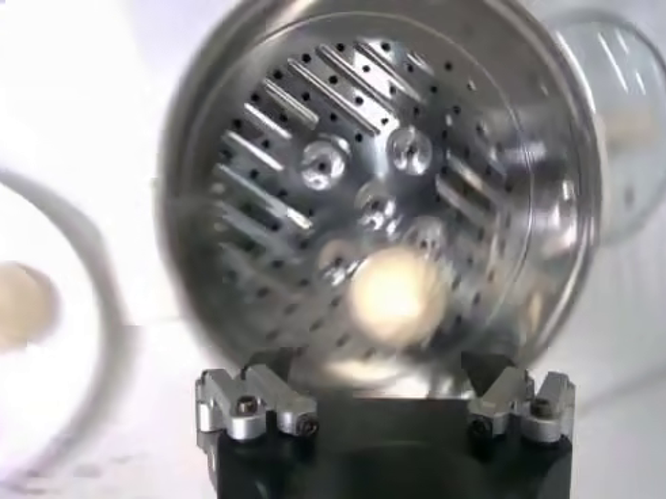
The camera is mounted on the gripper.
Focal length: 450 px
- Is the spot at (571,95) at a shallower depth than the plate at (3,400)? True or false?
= true
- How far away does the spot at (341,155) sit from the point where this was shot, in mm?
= 354
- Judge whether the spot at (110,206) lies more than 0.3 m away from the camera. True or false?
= true
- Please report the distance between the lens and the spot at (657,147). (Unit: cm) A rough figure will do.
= 59
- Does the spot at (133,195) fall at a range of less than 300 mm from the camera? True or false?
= false
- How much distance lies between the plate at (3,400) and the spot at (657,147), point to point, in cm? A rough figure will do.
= 84
